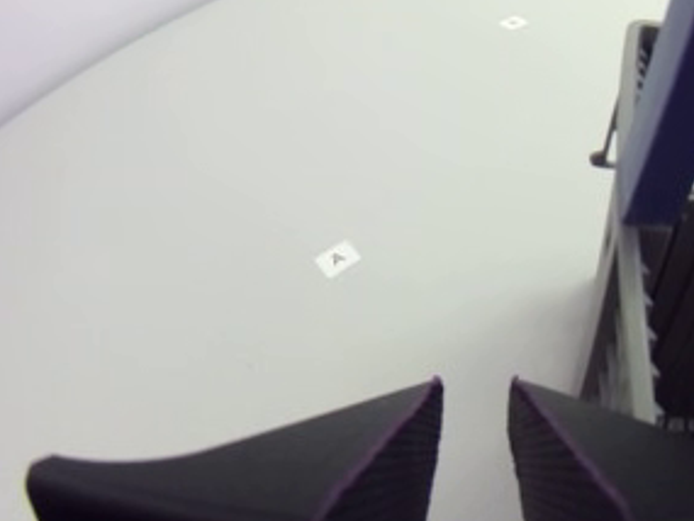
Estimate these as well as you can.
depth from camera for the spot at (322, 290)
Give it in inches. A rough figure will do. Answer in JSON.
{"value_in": 10}
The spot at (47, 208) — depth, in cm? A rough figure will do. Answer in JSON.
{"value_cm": 35}
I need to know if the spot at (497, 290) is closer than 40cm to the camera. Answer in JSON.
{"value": true}
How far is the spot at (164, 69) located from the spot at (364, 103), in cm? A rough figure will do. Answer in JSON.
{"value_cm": 20}
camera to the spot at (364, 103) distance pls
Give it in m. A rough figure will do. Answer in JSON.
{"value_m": 0.33}
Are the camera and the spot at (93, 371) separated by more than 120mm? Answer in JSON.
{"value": true}
